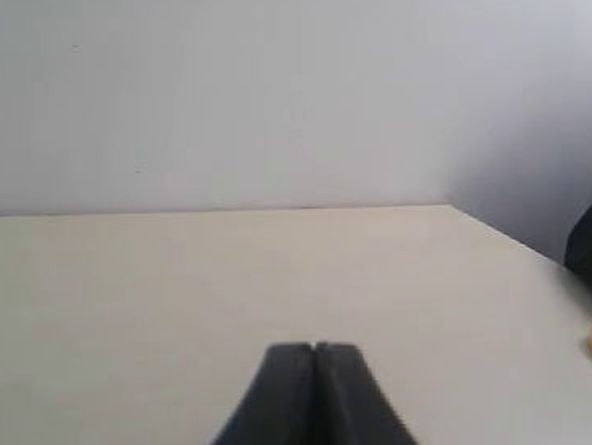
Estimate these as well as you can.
Query: Give the pixel coordinates of the tabletop.
Result: (42, 355)
